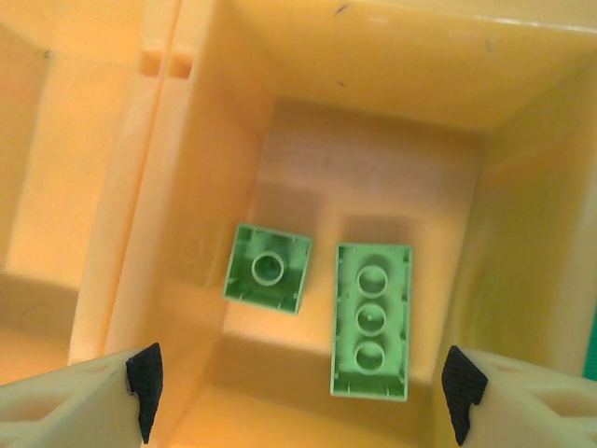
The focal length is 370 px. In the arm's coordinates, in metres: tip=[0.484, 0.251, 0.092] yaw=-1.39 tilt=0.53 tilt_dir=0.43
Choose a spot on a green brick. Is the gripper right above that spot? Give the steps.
Green brick: pixel (371, 329)
Where the gripper would land: (322, 314)
Gap right in the picture ≈ 0.021 m
Gap up in the picture ≈ -0.004 m
Picture right, in the arm's axes = (cos(yaw), sin(yaw)) = (cos(-1.39), sin(-1.39)) = (0.180, -0.984)
Picture up, in the arm's axes = (-sin(yaw), cos(yaw)) = (0.984, 0.180)
Move = gap right × picture right + gap up × picture up = 0.021 × (0.180, -0.984) + (-0.004) × (0.984, 0.180) = (0.000, -0.021) m
Target = tip + move = (0.484, 0.251) + (0.000, -0.021) = (0.484, 0.230) m
Distance to move = √(0.000² + (-0.021)²) = 0.021 m
Lined up (within 0.02 m)? 0.021 ≥ 0.02, so no
